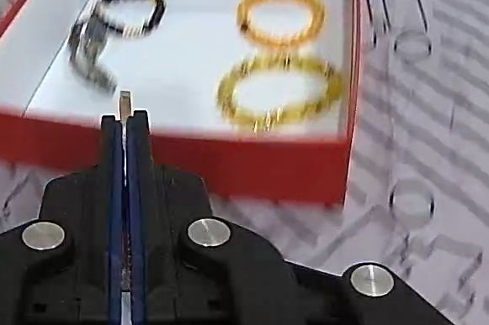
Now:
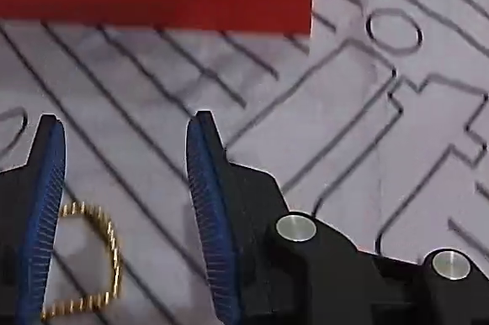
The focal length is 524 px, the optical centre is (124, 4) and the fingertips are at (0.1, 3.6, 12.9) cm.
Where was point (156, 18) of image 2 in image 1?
[222, 192]
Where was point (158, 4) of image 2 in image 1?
[224, 185]
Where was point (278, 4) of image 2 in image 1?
[319, 189]
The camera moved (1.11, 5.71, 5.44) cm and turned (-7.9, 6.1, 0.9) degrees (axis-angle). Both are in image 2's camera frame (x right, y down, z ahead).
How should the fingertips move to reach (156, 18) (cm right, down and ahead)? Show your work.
Match in image 1: (222, 192)
Lens distortion: too large to triangulate
Depth ≈ 22.9 cm
Right of the camera = (x − centre x) × depth / focal length = (156 − 124) × 22.9 / 524 = 1.4 cm
Down from the camera = (y − centre y) × depth / focal length = (18 − 4) × 22.9 / 524 = 0.6 cm
Offset = (right, down, depth) − fingertips = (1.4, 0.6, 22.9) − (0.1, 3.6, 12.9) = (1.3, -3.0, 10.0) cm
Between the fingers? no
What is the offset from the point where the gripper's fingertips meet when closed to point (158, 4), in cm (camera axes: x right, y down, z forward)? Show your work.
Match in image 1: (224, 185)
Lens distortion: too large to triangulate
Depth ≈ 22.1 cm
Right of the camera = (x − centre x) × depth / focal length = (158 − 124) × 22.1 / 524 = 1.4 cm
Down from the camera = (y − centre y) × depth / focal length = (4 − 4) × 22.1 / 524 = 0.0 cm
Offset = (right, down, depth) − fingertips = (1.4, 0.0, 22.1) − (0.1, 3.6, 12.9) = (1.3, -3.6, 9.2) cm
Between the fingers? no
